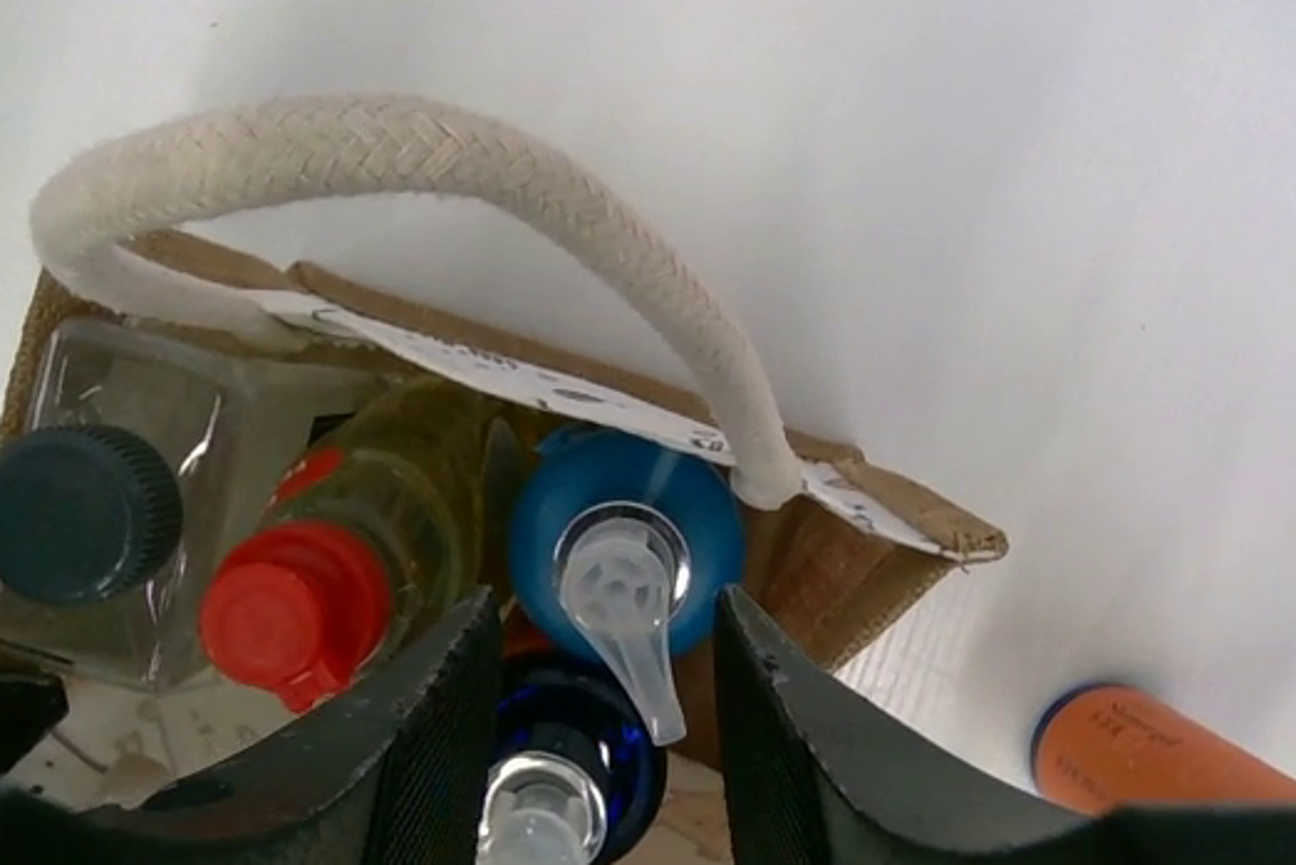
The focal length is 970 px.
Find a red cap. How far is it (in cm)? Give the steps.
Location: (293, 615)
Edge pixels: (241, 682), (353, 533)
Span in pixels = √((353 − 241)² + (682 − 533)²) = 186 px
Actual span ≈ 3.1 cm
Distance = focal length × actual span / span in pixels = 970 × 3.1 / 186 = 16.2 cm
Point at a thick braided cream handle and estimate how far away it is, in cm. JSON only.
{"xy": [298, 149], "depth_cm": 9.6}
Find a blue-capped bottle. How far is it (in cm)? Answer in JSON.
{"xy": [623, 524], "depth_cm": 18.8}
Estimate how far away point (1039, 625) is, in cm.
36.2
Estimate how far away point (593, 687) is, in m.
0.227
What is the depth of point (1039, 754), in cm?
35.5
